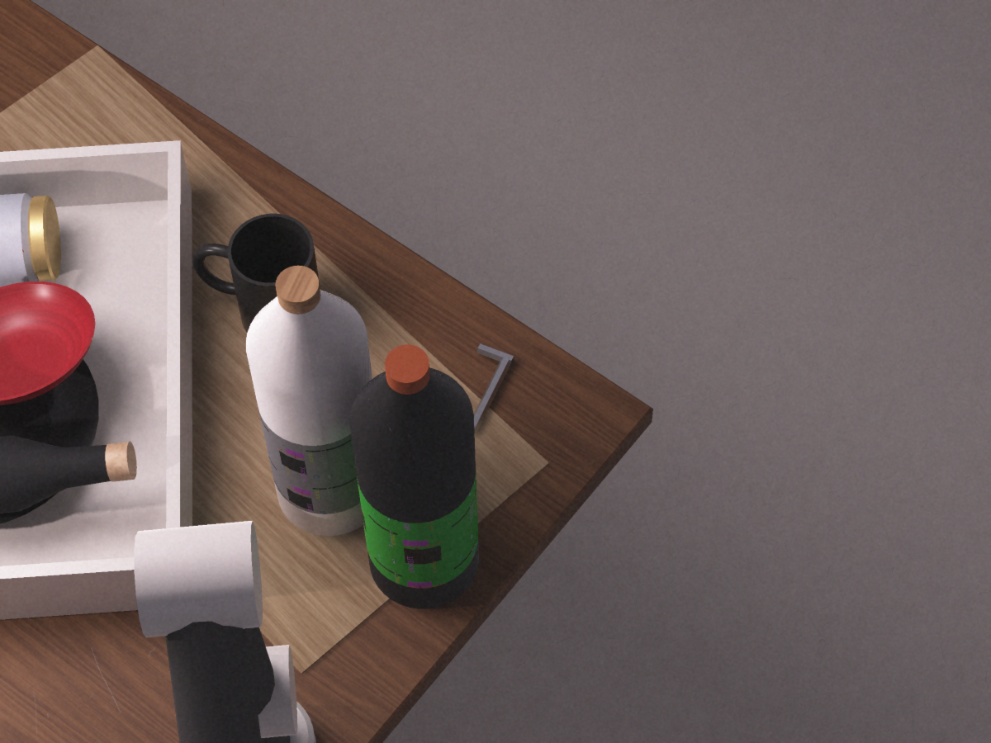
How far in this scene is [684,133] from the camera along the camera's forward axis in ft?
9.789

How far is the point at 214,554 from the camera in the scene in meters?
1.279

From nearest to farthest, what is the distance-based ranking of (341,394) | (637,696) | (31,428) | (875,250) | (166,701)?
(341,394)
(166,701)
(31,428)
(637,696)
(875,250)

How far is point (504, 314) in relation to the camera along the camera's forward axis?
1850 mm

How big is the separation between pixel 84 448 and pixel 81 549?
98 mm

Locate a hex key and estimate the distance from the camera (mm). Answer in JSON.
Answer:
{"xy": [494, 381], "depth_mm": 1805}

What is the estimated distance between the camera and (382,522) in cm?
159.4

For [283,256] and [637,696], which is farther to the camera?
[637,696]

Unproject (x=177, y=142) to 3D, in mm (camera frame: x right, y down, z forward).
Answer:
(-272, -195, 1848)

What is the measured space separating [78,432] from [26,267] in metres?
0.151

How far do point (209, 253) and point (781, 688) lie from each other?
108.9 centimetres

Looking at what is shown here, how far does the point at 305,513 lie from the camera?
171.5 cm

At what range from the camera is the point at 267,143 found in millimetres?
2981

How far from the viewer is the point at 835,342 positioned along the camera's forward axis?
9.236 ft

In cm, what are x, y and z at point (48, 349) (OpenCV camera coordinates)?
(-36.5, -1.8, 176.7)

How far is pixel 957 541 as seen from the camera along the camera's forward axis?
267.2cm

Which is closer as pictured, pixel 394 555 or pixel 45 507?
pixel 394 555

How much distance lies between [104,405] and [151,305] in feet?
0.339
